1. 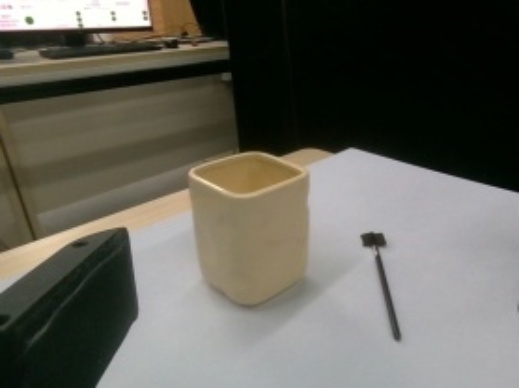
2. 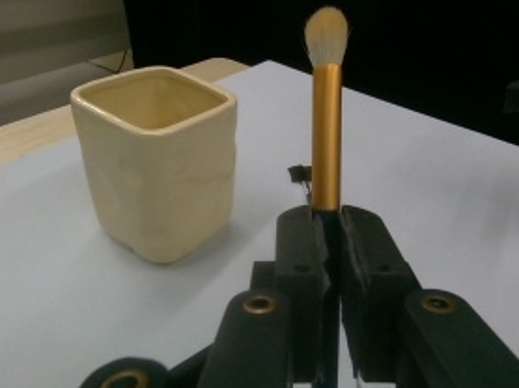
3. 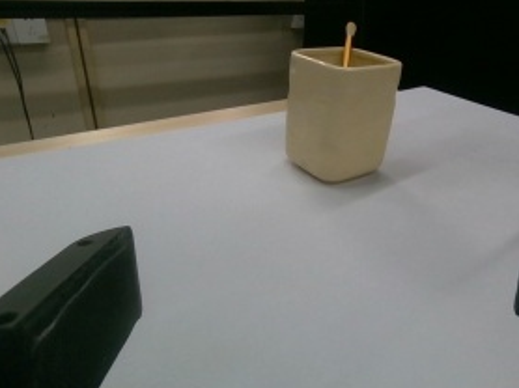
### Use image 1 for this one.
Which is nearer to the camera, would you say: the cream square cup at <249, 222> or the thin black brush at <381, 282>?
cream square cup

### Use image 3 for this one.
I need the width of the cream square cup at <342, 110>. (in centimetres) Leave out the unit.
9.6

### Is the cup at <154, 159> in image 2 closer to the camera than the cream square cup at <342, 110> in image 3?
yes

